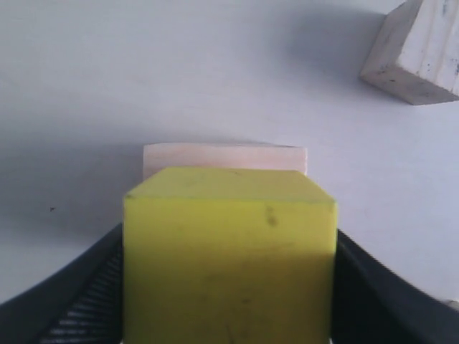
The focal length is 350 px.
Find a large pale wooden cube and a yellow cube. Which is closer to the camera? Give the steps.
Large pale wooden cube: at (412, 64), depth ~ 20.5 cm
Yellow cube: at (230, 247), depth ~ 10.5 cm
Comparison: 10.5 < 20.5
Closer: yellow cube
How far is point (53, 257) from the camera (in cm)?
24.4
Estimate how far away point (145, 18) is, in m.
0.238
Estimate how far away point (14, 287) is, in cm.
24.4
